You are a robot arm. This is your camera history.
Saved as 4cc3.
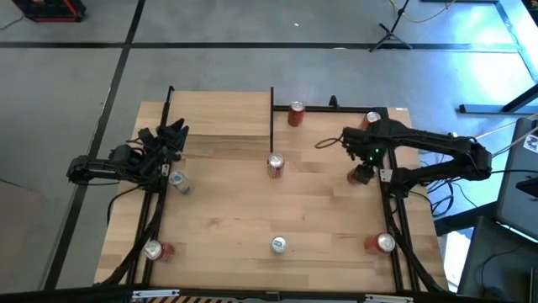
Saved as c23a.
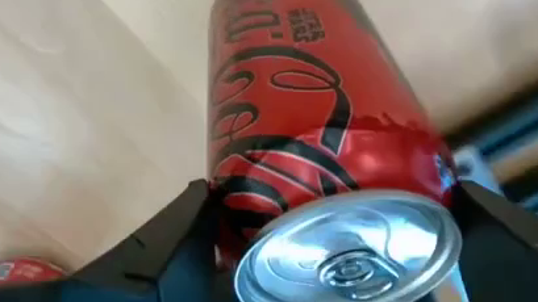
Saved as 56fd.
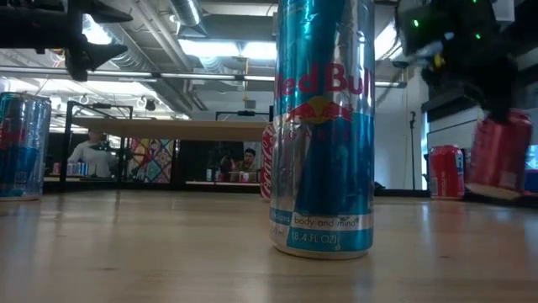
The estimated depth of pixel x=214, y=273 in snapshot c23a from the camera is 3.9 inches.
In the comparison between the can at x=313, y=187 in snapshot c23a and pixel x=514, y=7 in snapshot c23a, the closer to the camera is the can at x=313, y=187 in snapshot c23a.
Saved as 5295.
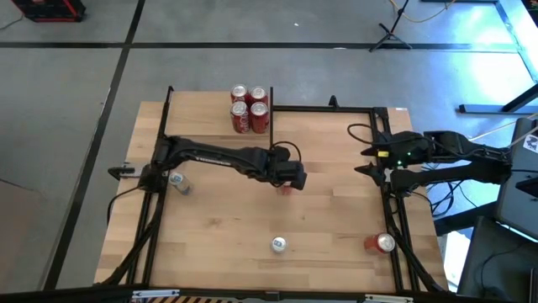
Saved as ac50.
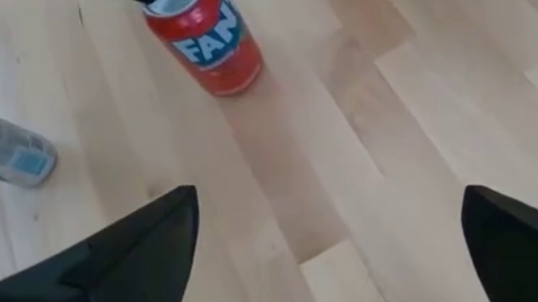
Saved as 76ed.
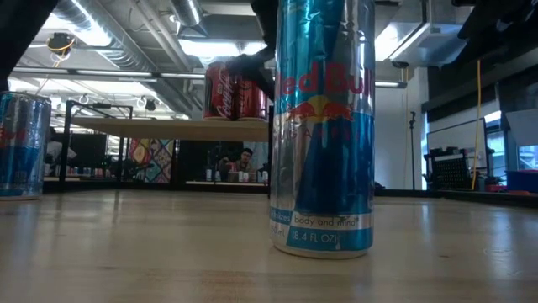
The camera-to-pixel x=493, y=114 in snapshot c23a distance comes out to 9.1 inches.
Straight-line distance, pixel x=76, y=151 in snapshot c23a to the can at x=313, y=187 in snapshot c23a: 8.0 inches.
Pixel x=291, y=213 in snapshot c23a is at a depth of 3.4 inches.
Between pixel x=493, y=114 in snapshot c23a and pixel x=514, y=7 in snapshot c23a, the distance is 2.3 inches.
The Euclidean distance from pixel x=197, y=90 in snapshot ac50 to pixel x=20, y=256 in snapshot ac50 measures 8.9 inches.
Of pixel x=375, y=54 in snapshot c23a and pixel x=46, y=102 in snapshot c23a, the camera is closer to pixel x=375, y=54 in snapshot c23a.
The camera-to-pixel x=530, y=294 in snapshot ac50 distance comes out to 3.2 inches.
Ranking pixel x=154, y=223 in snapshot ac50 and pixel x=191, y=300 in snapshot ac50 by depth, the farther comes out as pixel x=191, y=300 in snapshot ac50.
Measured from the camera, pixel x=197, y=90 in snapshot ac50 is 16.5 inches away.
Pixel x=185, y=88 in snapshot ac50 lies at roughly 16.7 inches from the camera.
